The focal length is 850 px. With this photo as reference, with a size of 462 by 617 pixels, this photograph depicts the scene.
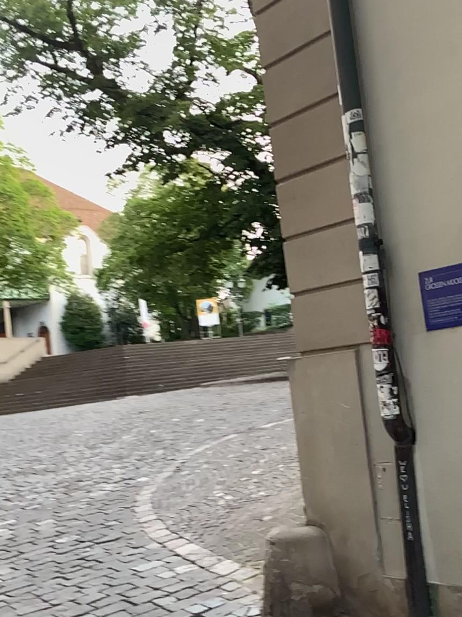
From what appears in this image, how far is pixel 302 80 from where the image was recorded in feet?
14.7

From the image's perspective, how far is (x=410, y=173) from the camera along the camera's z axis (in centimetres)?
401

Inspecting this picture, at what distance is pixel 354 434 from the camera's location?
4308 millimetres

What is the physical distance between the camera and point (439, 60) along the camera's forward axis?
3.86m

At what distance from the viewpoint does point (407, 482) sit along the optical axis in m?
4.07

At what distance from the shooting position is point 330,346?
444cm

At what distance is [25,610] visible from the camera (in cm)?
488

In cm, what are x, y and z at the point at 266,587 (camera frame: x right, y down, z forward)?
(19, 146, 444)

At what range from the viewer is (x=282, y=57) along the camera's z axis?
15.4ft

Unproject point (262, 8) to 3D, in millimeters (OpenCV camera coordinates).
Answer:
(178, -1664, 4814)

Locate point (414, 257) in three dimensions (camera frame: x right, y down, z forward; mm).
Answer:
(871, -241, 4018)

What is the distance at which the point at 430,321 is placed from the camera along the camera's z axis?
394 centimetres
